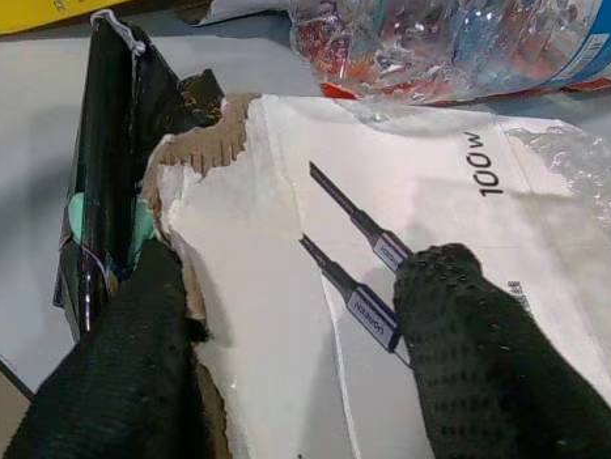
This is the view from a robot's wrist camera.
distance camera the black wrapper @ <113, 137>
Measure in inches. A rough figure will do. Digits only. 5
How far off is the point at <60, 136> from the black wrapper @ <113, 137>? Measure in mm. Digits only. 38
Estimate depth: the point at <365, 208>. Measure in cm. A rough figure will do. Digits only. 13
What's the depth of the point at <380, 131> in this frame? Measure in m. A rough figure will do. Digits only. 0.15
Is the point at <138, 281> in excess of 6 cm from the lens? yes
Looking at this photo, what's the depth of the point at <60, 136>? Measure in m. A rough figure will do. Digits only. 0.15
